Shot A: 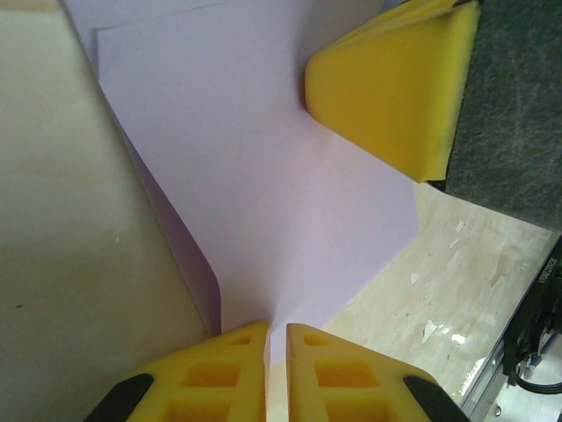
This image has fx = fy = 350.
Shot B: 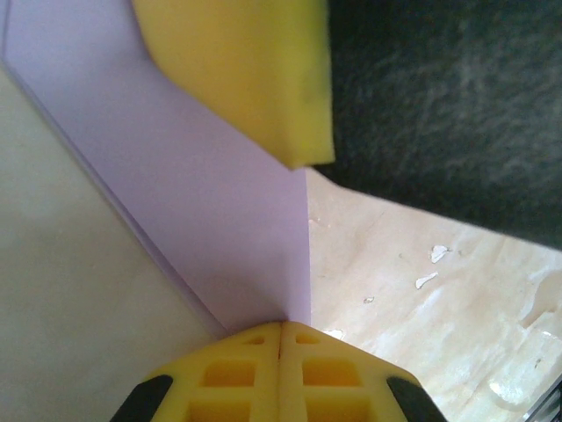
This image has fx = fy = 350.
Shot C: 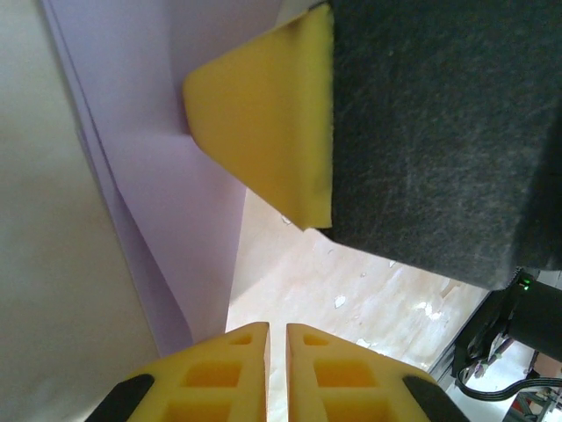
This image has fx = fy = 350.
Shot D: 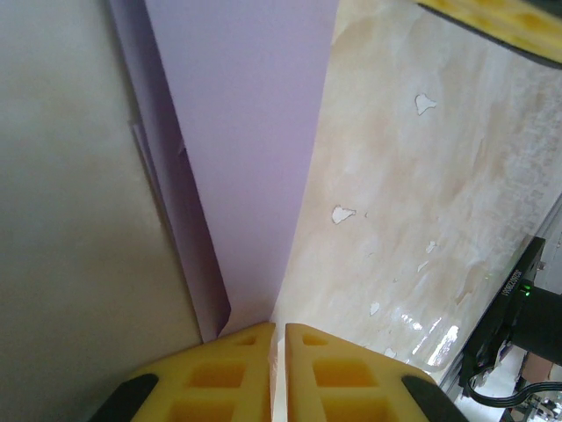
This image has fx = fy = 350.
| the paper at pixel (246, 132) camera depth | 7.0 centimetres |
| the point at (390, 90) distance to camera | 10.2 centimetres |
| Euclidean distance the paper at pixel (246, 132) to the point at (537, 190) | 35.0 centimetres |
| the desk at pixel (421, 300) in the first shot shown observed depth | 16.7 centimetres |
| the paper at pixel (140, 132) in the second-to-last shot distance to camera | 7.2 centimetres |
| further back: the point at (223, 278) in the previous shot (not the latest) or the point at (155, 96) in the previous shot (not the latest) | the point at (223, 278) in the previous shot (not the latest) |
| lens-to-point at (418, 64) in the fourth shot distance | 10.9 centimetres |
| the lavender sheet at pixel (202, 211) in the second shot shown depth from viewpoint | 7.5 centimetres |
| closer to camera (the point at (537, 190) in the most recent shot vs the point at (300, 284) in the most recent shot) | the point at (300, 284) in the most recent shot |
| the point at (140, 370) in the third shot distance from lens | 6.7 centimetres |
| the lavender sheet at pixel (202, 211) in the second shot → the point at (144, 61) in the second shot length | 3.1 centimetres |
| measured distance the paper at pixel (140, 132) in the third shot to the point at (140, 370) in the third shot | 4.8 centimetres |
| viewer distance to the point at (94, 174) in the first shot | 6.3 centimetres |
